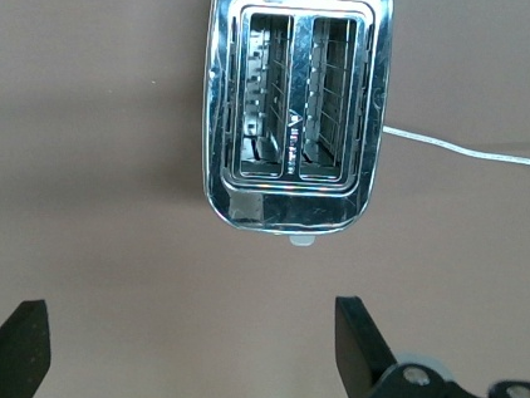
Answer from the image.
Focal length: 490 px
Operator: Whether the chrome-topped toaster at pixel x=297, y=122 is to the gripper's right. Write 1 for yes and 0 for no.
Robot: 1
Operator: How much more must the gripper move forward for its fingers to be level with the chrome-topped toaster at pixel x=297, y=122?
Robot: 25.7 cm.
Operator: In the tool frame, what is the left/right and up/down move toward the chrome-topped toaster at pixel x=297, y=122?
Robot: Right: 7.5 cm, then up: 3.7 cm.
